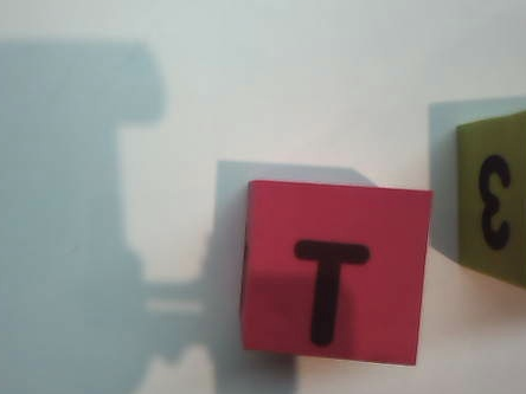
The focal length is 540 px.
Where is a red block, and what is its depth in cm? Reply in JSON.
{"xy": [335, 253], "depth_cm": 15.2}
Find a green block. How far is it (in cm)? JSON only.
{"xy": [506, 153], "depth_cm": 16.0}
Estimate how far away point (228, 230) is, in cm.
20.8
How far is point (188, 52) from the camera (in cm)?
20.3
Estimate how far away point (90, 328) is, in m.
0.215
